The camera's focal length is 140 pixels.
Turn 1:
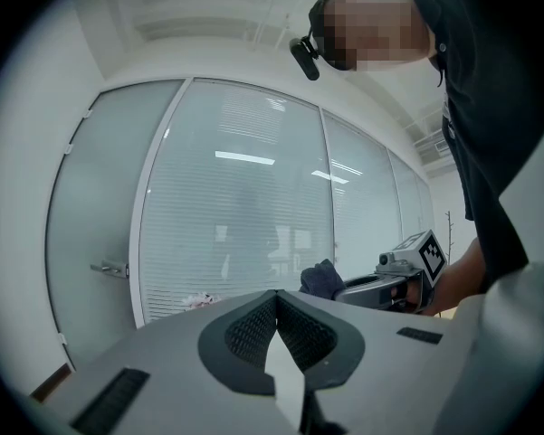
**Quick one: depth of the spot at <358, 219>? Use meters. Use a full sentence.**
Along the camera's viewing axis, the spot at <358, 219> is 0.891 m out.

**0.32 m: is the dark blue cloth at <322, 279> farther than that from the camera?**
Nope.

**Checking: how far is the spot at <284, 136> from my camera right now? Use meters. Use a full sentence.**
Along the camera's viewing axis, the spot at <284, 136> is 0.820 m out.

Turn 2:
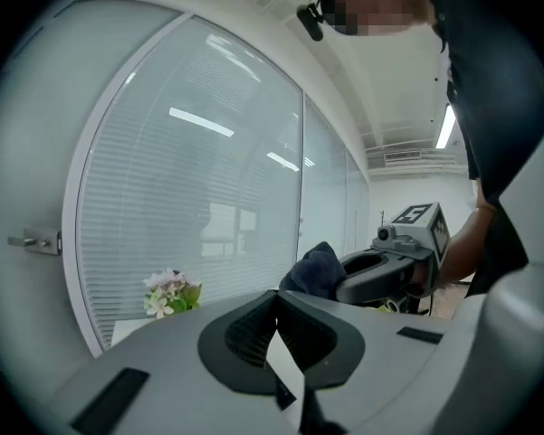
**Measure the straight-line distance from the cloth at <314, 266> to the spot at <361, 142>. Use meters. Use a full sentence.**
In the real scene, the cloth at <314, 266> and the spot at <361, 142> are separated by 3.373 m, point to point.

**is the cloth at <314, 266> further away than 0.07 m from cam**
Yep.

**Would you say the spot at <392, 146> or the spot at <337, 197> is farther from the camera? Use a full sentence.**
Of the spot at <392, 146> and the spot at <337, 197>, the one sitting further away is the spot at <392, 146>.

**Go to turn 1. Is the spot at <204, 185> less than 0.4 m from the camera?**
Nope.

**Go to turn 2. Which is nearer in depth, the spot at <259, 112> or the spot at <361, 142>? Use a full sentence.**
Of the two, the spot at <259, 112> and the spot at <361, 142>, the one nearest the camera is the spot at <259, 112>.

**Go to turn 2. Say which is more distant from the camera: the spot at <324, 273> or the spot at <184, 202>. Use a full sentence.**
Between the spot at <324, 273> and the spot at <184, 202>, the object deeper in the scene is the spot at <184, 202>.

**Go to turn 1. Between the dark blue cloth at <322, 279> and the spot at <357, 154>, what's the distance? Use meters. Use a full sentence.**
The distance from the dark blue cloth at <322, 279> to the spot at <357, 154> is 1.299 m.

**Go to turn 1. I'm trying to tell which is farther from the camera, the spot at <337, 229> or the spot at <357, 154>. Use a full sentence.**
Between the spot at <337, 229> and the spot at <357, 154>, the object deeper in the scene is the spot at <357, 154>.

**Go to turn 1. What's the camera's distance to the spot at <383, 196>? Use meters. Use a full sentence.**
The spot at <383, 196> appears at a camera distance of 1.061 m.

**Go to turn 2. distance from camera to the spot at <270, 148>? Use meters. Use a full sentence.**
From the lens, the spot at <270, 148> is about 0.728 m away.

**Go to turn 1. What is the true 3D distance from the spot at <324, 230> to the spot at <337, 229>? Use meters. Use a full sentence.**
A straight line from the spot at <324, 230> to the spot at <337, 229> would be 0.103 m long.

